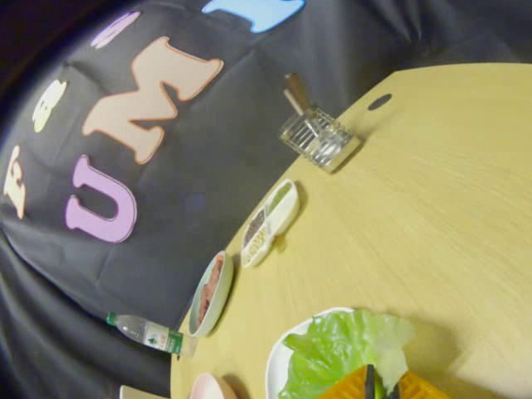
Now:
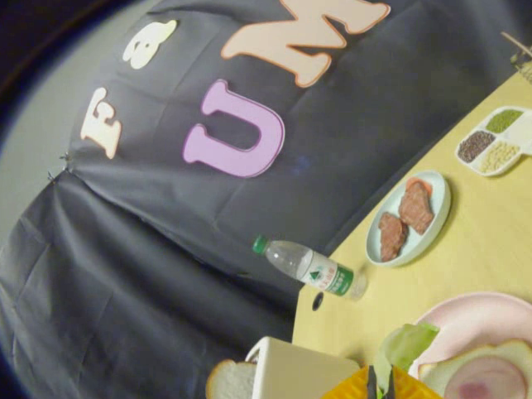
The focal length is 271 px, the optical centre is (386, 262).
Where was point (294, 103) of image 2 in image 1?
[139, 176]
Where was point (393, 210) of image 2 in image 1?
[207, 282]
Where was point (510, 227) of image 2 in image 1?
[244, 319]
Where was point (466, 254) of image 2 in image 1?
[225, 337]
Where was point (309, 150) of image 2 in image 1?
[157, 218]
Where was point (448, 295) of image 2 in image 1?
[215, 370]
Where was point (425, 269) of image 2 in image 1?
[211, 344]
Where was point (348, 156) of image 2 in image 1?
[187, 222]
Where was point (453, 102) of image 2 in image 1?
[275, 160]
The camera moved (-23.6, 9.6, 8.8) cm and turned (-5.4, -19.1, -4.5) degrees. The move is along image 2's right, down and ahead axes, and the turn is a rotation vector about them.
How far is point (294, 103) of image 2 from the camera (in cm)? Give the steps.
In image 1: (139, 176)
Lens distortion: too large to triangulate
Depth by eye: about 57.6 cm
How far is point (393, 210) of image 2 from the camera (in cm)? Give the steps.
In image 1: (207, 282)
Lens distortion: too large to triangulate
Depth by eye: about 55.7 cm
